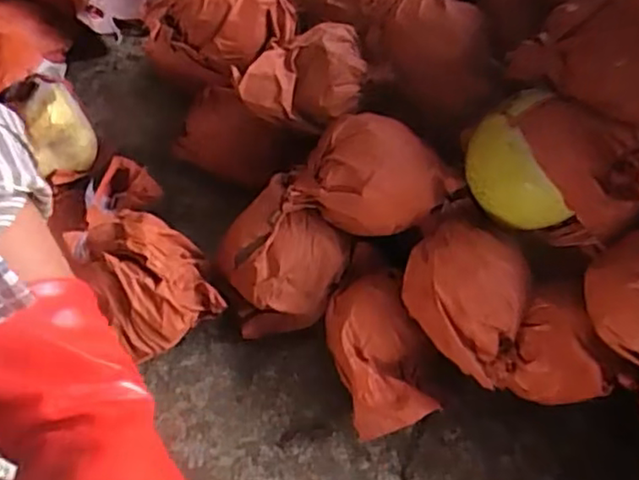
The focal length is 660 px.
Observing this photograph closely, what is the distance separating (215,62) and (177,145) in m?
0.119

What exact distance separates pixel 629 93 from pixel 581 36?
4.9 centimetres

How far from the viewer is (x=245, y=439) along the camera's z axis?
0.505m

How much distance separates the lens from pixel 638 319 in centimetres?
41.1

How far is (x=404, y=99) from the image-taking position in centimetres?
52.9

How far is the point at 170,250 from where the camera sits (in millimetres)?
506

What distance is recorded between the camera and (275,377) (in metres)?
0.531

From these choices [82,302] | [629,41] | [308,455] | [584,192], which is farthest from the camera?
[308,455]

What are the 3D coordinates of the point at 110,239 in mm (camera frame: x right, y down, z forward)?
(-157, 0, 494)

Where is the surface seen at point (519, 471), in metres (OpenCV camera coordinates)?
(0.149, 0.173, 0.493)

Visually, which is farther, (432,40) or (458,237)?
(432,40)

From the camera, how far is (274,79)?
51.2 cm

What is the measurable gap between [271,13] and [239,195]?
167 mm

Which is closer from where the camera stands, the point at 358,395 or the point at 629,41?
the point at 629,41

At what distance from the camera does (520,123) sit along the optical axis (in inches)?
17.63

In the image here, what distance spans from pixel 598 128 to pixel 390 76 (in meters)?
0.163

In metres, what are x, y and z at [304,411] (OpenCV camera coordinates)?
(-0.012, 0.134, 0.514)

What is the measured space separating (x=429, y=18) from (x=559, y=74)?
0.370 ft

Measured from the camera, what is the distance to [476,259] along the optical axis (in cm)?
44.4

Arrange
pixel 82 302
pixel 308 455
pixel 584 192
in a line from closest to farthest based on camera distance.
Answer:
pixel 82 302 → pixel 584 192 → pixel 308 455

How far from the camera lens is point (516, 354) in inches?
18.52

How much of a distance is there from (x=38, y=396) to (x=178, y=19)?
1.318 feet
